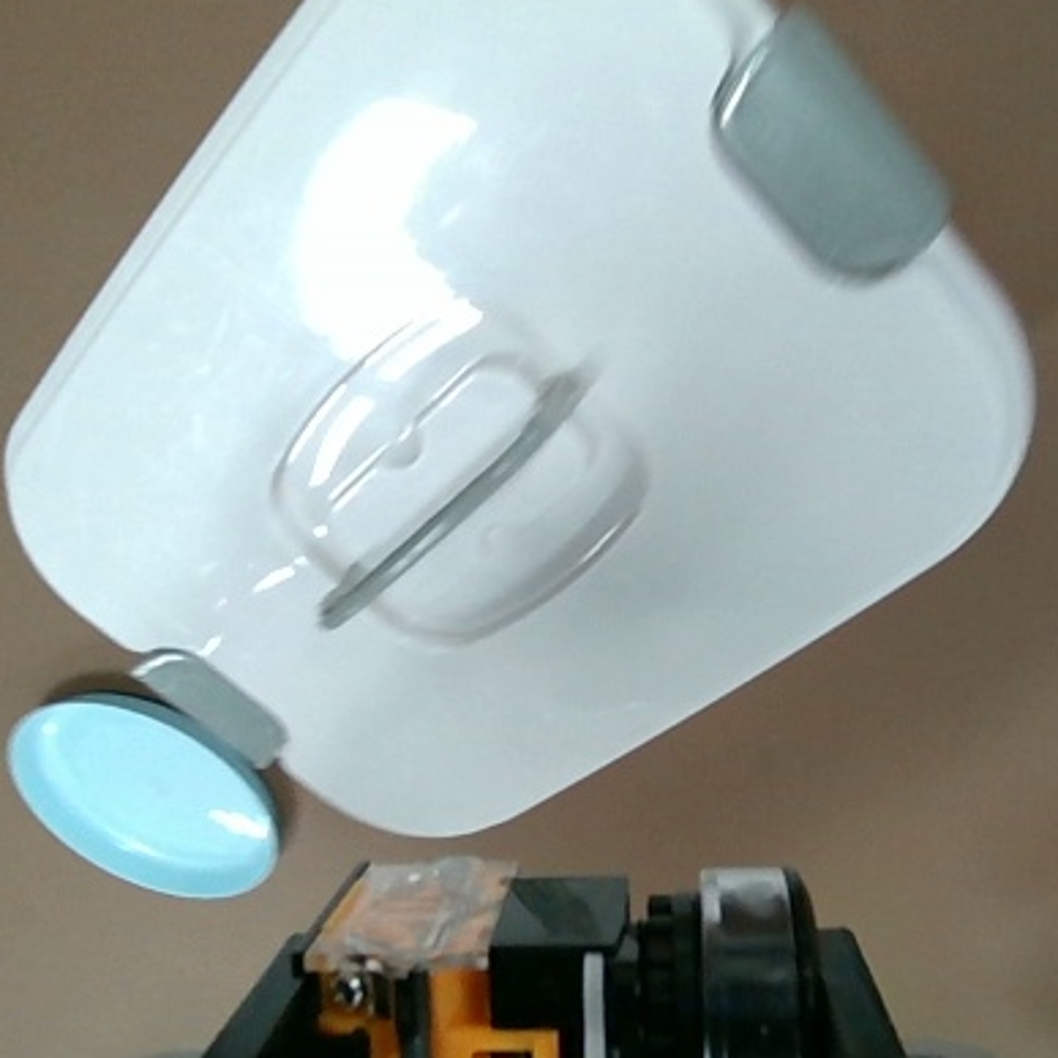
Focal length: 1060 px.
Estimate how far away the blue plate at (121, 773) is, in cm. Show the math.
True size ≈ 18.7 cm
Edges: (25, 717), (268, 869)
Size in the image = √((268 − 25)² + (869 − 717)²) = 287 px
Depth = focal length × true size / size in the image = 1060 × 18.7 / 287 = 69.1 cm
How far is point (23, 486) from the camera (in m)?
0.376
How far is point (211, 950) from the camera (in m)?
0.828
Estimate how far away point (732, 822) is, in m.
0.633
